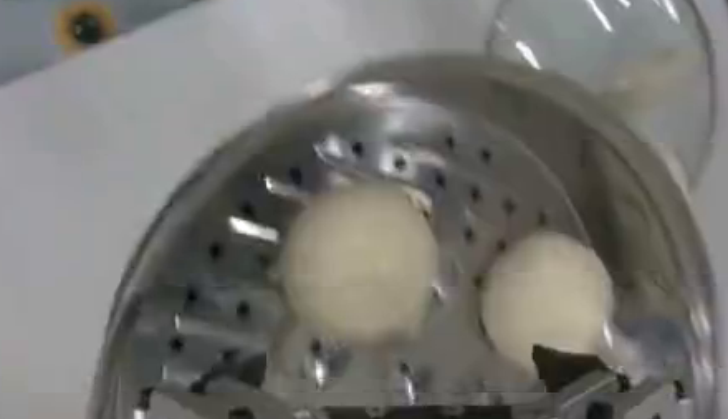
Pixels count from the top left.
### I'd like the distance from the camera to the lid at (604, 33).
534 millimetres.

### the point at (725, 358) vs the steamer at (455, 350), which is further away
The point at (725, 358).

### Which one's nearer, the point at (720, 113) or the point at (406, 178)?
The point at (406, 178).

